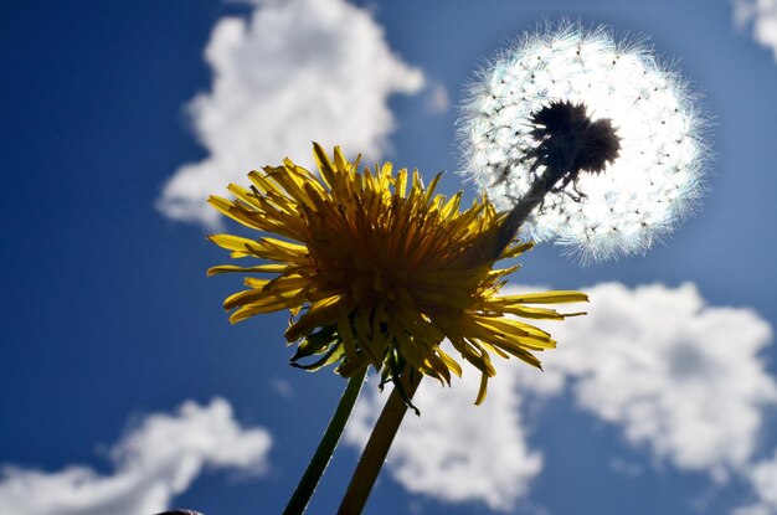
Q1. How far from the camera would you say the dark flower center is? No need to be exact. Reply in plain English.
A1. I'd estimate 18 centimetres.

